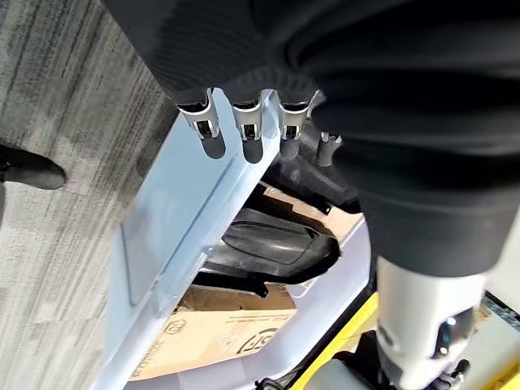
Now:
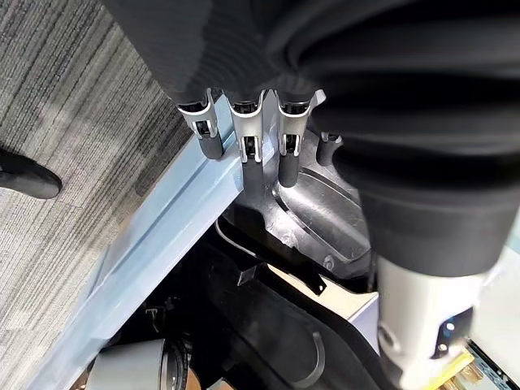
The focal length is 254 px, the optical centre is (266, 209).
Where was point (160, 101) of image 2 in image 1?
[144, 81]
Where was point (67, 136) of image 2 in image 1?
[63, 125]
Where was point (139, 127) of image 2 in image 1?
[128, 109]
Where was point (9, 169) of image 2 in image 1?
[15, 163]
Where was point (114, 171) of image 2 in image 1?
[112, 156]
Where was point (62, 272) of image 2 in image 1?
[80, 261]
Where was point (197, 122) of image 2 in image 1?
on the gripper
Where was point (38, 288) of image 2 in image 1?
[59, 279]
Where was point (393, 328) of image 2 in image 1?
on the gripper
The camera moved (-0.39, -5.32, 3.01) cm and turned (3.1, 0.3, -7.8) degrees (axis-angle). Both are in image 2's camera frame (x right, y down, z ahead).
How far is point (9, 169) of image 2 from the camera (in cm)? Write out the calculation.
In image 1: (15, 163)
Lens distortion: small
Without the rotation = (15, 163) rotated by (-3.1, -0.3, 7.8) degrees = (23, 143)
Parallax in y = 143 - 169 = -26 px
Pixels from centre = 143 - 209 = -66 px
Depth = (focal length * move down - pixels from centre * move ahead) / parallax = (254 * (-5.32) - (-66) * 3.01) / (-26) = (-1351.28 - (-198.66)) / (-26) = -1152.62 / (-26) = 44.3 cm
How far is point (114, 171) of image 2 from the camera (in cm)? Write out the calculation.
In image 1: (112, 156)
Lens distortion: small
Without the rotation = (112, 156) rotated by (-3.1, -0.3, 7.8) degrees = (120, 150)
Parallax in y = 150 - 171 = -21 px
Pixels from centre = 150 - 209 = -59 px
Depth = (focal length * move down - pixels from centre * move ahead) / parallax = (254 * (-5.32) - (-59) * 3.01) / (-21) = (-1351.28 - (-177.59)) / (-21) = -1173.69 / (-21) = 55.9 cm
